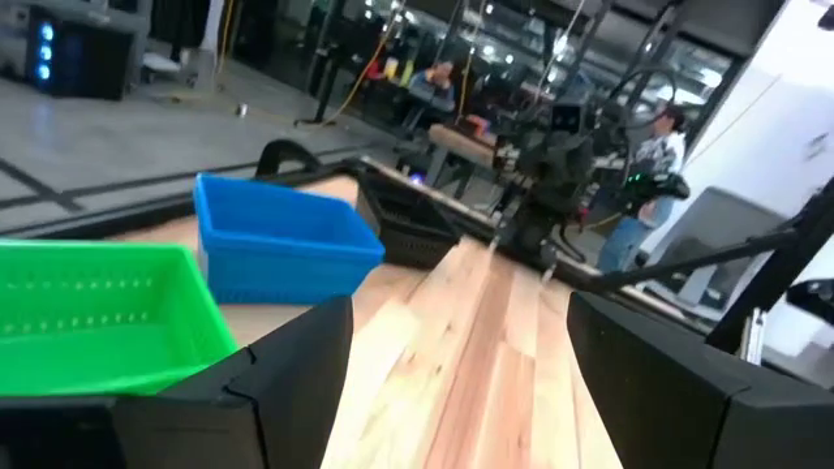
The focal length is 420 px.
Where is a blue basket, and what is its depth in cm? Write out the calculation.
Position in the image: (291, 246)
Edges: (201, 238), (379, 241)
Size in pixels = sqrt((379 - 201)**2 + (241 - 238)**2) = 178 px
Real size ~ 15.4 cm
Depth = focal length * real size / size in pixels = 420 * 15.4 / 178 = 36.3 cm
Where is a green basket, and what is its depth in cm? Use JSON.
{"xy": [114, 327], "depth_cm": 28.8}
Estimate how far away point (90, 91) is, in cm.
292.9
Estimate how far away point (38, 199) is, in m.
1.764
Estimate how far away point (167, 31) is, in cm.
405.2
